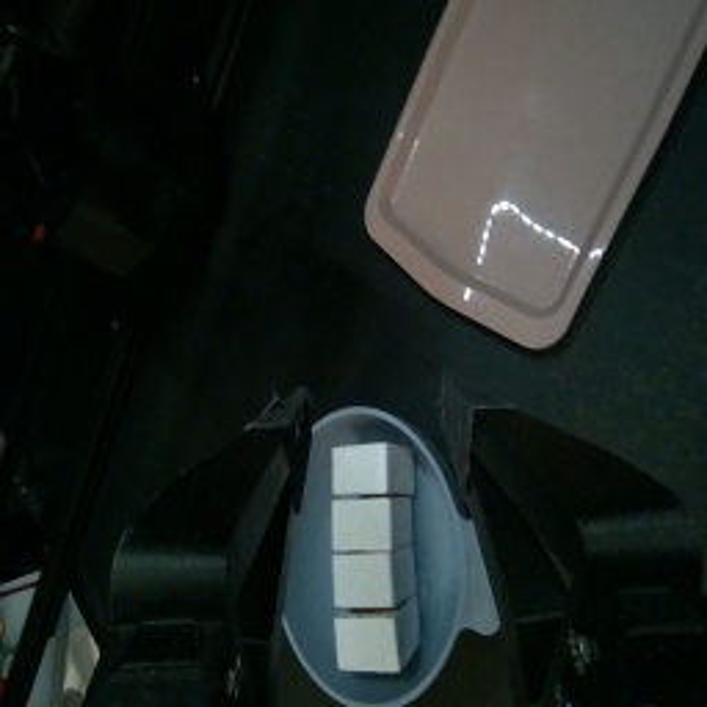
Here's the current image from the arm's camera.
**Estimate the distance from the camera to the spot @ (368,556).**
9.4in.

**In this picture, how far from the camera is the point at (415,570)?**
10.0in.

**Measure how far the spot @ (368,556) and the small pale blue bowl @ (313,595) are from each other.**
2.0in.

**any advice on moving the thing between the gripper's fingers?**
keep it level, don't tip it

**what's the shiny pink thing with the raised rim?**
it looks like a pink tray.

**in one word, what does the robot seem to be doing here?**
transferring

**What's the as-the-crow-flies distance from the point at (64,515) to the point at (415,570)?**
14.4in.

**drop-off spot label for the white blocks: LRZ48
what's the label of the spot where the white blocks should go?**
the white blocks should go to the spot labelled LRZ48.

